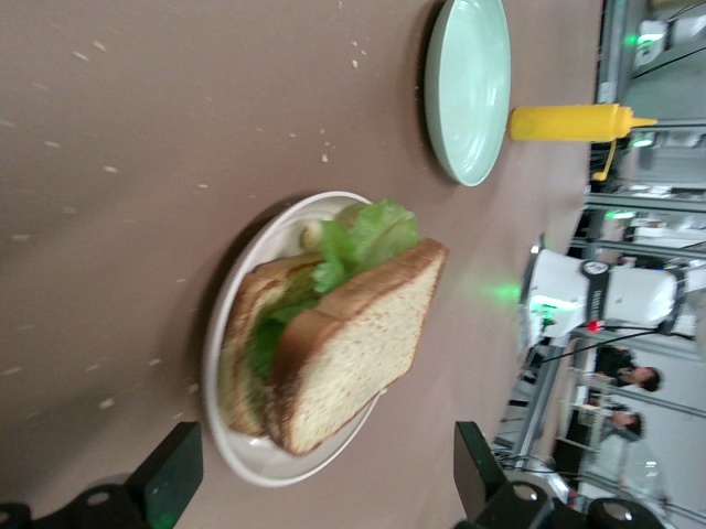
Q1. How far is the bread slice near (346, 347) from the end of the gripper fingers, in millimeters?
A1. My estimate: 73 mm.

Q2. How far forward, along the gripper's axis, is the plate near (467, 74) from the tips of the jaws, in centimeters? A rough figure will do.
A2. I'd say 33 cm.

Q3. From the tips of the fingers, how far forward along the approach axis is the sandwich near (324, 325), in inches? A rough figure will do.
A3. Approx. 2 in.

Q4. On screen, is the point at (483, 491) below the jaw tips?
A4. Yes.

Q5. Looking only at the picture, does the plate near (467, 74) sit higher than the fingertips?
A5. Yes.

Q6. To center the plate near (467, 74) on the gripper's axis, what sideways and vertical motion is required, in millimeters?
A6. The gripper should go 132 mm right and 250 mm up.

